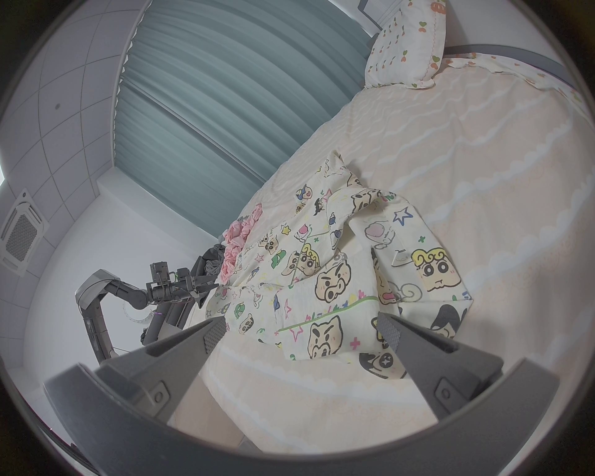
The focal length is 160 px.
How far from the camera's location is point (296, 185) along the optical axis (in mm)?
587

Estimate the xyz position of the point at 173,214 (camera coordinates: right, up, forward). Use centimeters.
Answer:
(-205.9, 39.1, 224.6)

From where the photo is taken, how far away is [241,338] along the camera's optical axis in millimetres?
289

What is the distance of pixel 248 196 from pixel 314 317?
6.311 ft

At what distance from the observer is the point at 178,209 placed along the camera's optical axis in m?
2.247

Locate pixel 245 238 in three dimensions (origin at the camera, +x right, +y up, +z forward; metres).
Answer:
(-0.245, -0.002, 0.747)

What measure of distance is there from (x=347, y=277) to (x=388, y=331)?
0.238ft

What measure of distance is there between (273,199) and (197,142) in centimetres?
143.6

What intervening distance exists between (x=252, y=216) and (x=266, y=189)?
0.387 meters

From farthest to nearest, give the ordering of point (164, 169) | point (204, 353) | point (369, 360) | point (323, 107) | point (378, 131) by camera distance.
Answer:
point (164, 169)
point (323, 107)
point (378, 131)
point (369, 360)
point (204, 353)

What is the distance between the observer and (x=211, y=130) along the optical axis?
1.328m

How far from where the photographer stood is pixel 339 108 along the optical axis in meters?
1.090

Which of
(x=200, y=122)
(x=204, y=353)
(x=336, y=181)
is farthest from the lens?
(x=200, y=122)

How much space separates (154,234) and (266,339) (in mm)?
2859

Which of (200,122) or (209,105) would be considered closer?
(209,105)

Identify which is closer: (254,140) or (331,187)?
(331,187)

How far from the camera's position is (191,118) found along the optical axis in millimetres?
1212

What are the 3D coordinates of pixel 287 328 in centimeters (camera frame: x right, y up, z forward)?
(-1.1, -10.7, 17.6)

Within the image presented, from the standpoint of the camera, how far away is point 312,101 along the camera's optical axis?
1078 mm

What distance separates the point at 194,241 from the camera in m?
2.421

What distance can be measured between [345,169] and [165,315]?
8.957 ft

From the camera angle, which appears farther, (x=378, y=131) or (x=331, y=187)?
(x=378, y=131)

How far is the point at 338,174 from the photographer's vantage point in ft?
0.831
